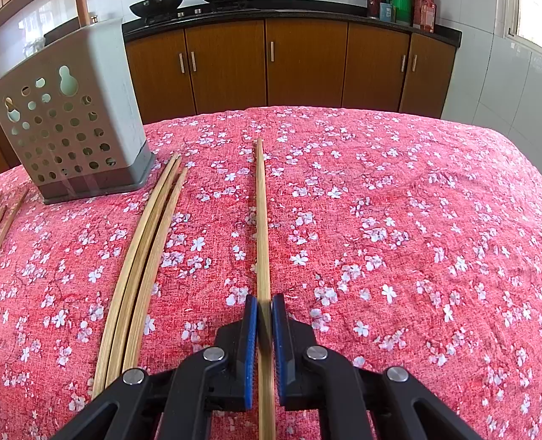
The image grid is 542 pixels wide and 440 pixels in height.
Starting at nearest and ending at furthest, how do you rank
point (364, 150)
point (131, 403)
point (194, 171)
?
point (131, 403), point (194, 171), point (364, 150)

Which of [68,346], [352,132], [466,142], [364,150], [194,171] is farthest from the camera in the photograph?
[466,142]

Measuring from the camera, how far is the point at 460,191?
0.20 meters

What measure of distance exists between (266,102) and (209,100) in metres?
0.31

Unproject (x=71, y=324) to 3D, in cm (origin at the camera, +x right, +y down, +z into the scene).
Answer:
(-12.1, 6.1, 11.4)

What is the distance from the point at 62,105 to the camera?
0.13 metres

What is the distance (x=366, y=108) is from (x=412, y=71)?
400 millimetres

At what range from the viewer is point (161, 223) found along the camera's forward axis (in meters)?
0.17

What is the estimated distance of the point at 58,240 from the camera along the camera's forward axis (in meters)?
0.16

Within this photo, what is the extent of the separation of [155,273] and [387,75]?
1.57 meters

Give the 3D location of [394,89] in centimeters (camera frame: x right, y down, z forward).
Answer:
(72.9, -78.5, 128.4)

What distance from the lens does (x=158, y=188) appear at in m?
0.19

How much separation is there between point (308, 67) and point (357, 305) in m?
1.36

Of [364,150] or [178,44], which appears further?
[178,44]

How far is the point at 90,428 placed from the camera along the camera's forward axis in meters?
0.04

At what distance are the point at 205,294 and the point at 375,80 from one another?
153.2 centimetres

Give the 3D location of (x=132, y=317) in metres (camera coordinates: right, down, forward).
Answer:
(-0.076, 0.053, 0.122)

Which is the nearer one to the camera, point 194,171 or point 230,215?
point 230,215

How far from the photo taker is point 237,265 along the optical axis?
148mm

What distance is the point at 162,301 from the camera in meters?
0.13

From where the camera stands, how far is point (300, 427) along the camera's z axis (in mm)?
85

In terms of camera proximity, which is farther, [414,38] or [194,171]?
[414,38]

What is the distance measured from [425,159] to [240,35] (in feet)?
3.87
